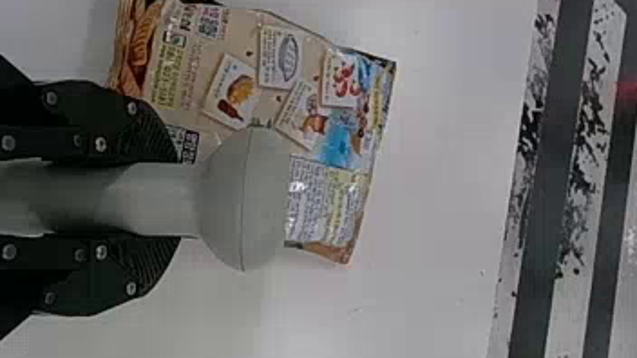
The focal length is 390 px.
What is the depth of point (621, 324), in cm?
242.2
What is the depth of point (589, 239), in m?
2.172
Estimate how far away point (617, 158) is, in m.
2.341
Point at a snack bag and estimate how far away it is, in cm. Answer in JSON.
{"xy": [228, 67], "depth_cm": 23.9}
